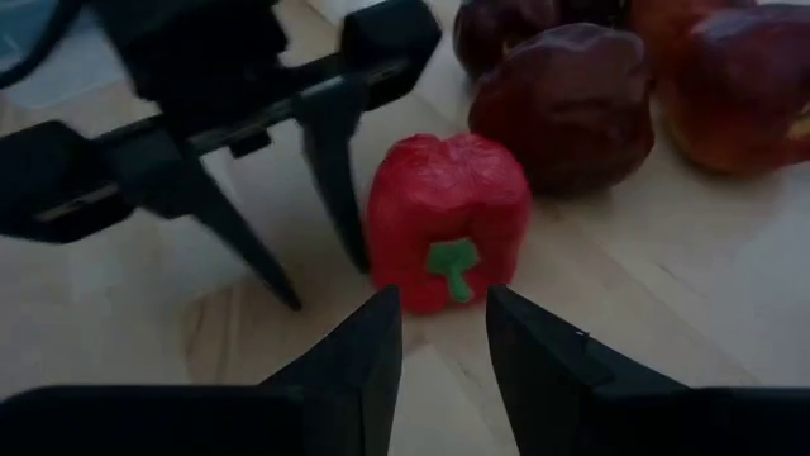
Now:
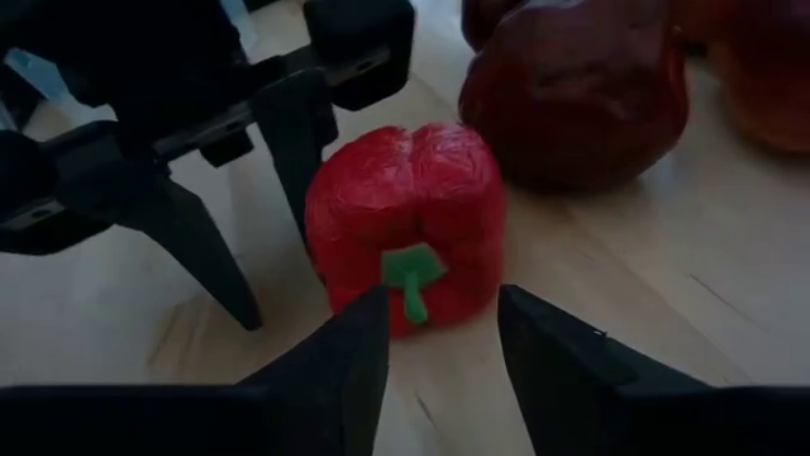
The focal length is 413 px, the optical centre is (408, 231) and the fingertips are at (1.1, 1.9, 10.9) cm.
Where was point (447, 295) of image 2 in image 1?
[477, 280]
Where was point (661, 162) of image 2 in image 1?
[632, 175]
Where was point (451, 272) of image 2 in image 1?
[482, 262]
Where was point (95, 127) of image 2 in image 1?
[149, 123]
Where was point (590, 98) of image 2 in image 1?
[597, 125]
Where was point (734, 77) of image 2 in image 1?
[680, 111]
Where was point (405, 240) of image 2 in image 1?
[453, 234]
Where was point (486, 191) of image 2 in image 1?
[525, 194]
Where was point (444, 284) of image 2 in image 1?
[475, 271]
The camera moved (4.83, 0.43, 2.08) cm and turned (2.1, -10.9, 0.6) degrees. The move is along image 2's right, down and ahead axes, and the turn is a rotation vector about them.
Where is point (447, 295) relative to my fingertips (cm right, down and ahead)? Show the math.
In image 1: (477, 280)
Lens distortion: small
Without the rotation = (477, 280) rotated by (-2.1, 10.9, -0.6) degrees = (563, 297)
Shift in x = 563 - 447 = 116 px
Pixels from centre = 563 - 408 = 155 px
Depth = (focal length × move right - pixels from centre × move ahead) / shift = (413 × 4.83 - 155 × 2.08) / 116 = (1994.79 - 322.4) / 116 = 1672.39 / 116 = 14.4 cm
Right of the camera = (x - centre x) × depth / focal length = (447 - 408) × 14.4 / 413 = 1.4 cm
Down from the camera = (y - centre y) × depth / focal length = (295 - 231) × 14.4 / 413 = 2.2 cm
From the fingertips = (right, down, depth) - fingertips = (1.4, 2.2, 14.4) - (1.1, 1.9, 10.9) = (0.3, 0.3, 3.5) cm
Between the fingers? no
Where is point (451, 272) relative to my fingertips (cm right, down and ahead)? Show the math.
In image 1: (482, 262)
Lens distortion: small
Without the rotation = (482, 262) rotated by (-2.1, 10.9, -0.6) degrees = (568, 278)
Shift in x = 568 - 451 = 117 px
Pixels from centre = 568 - 408 = 160 px
Depth = (focal length × move right - pixels from centre × move ahead) / shift = (413 × 4.83 - 160 × 2.08) / 117 = (1994.79 - 332.8) / 117 = 1661.99 / 117 = 14.2 cm
Right of the camera = (x - centre x) × depth / focal length = (451 - 408) × 14.2 / 413 = 1.5 cm
Down from the camera = (y - centre y) × depth / focal length = (272 - 231) × 14.2 / 413 = 1.4 cm
From the fingertips = (right, down, depth) - fingertips = (1.5, 1.4, 14.2) - (1.1, 1.9, 10.9) = (0.4, -0.5, 3.3) cm
Between the fingers? no
